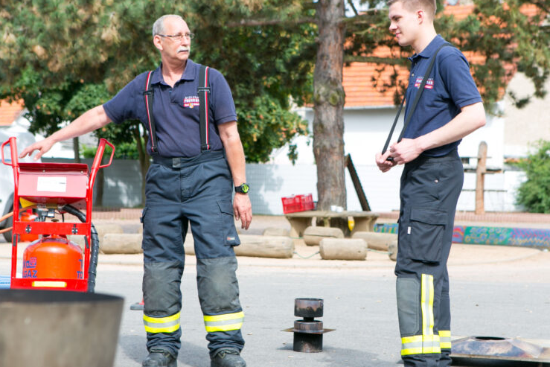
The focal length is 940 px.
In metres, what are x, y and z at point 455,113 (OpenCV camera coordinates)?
(0.92, -0.36, 4.77)

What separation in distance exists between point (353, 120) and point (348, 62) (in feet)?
62.0

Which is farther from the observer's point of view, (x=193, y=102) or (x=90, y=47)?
(x=90, y=47)

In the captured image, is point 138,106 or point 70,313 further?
point 138,106

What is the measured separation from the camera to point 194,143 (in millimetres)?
5407

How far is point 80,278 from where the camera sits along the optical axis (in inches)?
225

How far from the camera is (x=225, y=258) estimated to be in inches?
212

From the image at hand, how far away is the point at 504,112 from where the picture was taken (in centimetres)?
1820

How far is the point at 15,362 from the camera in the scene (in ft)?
6.85

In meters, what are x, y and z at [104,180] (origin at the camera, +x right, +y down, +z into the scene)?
(-6.10, -0.11, 33.86)

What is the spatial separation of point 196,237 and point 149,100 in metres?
0.85

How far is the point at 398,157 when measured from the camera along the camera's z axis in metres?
4.54

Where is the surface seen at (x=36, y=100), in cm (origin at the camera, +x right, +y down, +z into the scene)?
(-703, -244, 2799)

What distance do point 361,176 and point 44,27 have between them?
60.8 feet

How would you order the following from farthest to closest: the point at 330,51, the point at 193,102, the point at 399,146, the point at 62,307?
the point at 330,51, the point at 193,102, the point at 399,146, the point at 62,307

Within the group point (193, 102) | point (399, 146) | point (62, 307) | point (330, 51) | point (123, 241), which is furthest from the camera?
point (330, 51)

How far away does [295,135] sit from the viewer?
3504 centimetres

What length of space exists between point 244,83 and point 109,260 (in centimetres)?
715

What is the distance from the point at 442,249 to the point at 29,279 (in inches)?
95.1

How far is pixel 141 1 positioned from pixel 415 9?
415 inches

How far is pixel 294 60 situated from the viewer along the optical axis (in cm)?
1924

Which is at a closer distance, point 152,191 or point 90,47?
point 152,191

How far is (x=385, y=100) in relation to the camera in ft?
113
